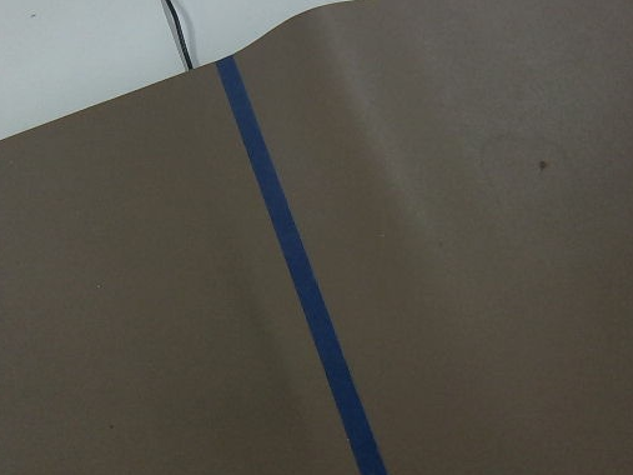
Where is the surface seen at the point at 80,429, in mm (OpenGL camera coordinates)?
(-103, -83, -253)

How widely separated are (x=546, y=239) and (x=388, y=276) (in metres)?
0.07

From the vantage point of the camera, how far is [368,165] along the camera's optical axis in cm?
27.6

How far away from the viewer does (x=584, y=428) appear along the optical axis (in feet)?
0.77

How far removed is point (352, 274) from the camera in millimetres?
261

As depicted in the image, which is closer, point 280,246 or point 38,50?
point 280,246

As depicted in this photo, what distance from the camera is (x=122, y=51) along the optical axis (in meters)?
0.43

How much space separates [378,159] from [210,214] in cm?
8.5

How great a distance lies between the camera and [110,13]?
44.4 cm

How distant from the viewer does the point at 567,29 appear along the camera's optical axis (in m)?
0.29

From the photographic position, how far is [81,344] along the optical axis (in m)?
0.26

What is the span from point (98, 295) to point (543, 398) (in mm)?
200

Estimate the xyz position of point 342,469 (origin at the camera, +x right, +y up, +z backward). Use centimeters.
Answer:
(1.1, -9.4, -23.8)

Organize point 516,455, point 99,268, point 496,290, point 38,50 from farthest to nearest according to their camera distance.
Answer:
point 38,50 → point 99,268 → point 496,290 → point 516,455

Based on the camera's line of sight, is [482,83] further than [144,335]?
Yes

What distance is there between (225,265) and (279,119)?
0.08m

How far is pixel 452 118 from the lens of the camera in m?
0.28

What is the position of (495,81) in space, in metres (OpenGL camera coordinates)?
(0.087, 0.076, -0.283)

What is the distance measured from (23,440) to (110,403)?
0.04 metres

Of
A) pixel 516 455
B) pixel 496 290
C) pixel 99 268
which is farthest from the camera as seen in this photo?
pixel 99 268

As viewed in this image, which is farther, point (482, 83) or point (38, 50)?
point (38, 50)

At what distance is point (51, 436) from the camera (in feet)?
0.83

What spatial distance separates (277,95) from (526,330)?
6.32 inches
